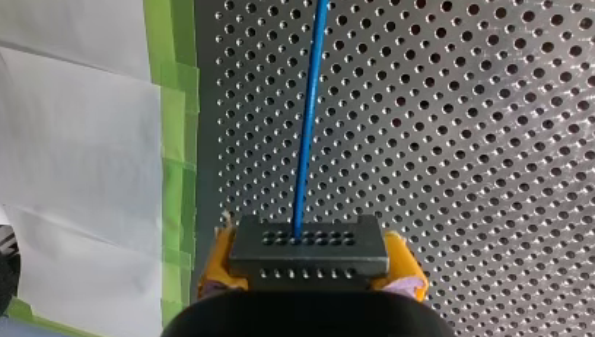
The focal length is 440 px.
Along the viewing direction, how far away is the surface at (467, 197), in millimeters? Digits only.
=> 410
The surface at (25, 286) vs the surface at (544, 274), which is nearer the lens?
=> surface at (544, 274)
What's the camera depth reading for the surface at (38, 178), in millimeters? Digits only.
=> 575
